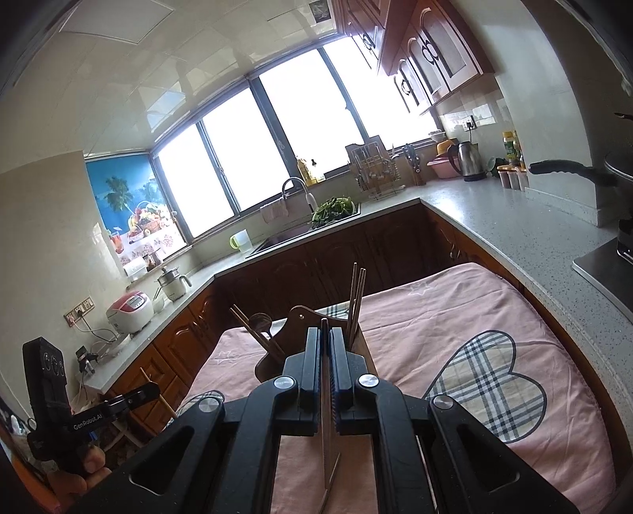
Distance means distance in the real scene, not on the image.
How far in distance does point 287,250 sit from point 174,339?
846 mm

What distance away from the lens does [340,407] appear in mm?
71

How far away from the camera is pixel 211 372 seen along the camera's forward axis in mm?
576

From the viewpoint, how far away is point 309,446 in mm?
297

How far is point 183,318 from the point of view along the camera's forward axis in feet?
4.06

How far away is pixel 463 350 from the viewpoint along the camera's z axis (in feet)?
1.10

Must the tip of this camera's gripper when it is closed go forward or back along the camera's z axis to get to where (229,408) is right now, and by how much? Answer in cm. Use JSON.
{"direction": "back", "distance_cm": 6.3}

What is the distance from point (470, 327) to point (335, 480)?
33.0 cm

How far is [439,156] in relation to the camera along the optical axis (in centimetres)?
137.7

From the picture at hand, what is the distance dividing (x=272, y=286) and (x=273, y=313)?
0.21 meters

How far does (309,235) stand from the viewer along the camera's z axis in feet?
4.59

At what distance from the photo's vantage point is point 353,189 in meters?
1.73

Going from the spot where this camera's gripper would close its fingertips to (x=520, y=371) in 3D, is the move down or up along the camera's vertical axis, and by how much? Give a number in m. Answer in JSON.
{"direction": "down", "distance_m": 0.106}

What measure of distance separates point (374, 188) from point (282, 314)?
3.491 ft

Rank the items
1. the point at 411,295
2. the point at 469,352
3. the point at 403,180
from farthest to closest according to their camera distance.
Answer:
the point at 403,180 → the point at 411,295 → the point at 469,352

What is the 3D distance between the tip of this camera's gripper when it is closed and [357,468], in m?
0.25

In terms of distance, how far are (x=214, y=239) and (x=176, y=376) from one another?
1.41 m

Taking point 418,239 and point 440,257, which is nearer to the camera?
point 440,257

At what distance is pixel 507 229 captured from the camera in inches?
19.62

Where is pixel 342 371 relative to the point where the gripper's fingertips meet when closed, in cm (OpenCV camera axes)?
(0.6, 0.0, -4.5)

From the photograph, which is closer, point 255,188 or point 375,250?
point 375,250

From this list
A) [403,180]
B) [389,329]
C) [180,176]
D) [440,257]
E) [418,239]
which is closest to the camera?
[389,329]

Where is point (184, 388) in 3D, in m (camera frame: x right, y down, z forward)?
(-0.744, 0.635, 1.063)

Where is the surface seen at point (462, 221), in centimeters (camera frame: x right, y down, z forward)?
(44.6, -15.8, 67.0)

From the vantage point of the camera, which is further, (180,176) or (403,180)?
(180,176)

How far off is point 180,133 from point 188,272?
4.655 feet

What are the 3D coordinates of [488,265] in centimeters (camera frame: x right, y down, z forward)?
(45.4, -1.6, 55.4)
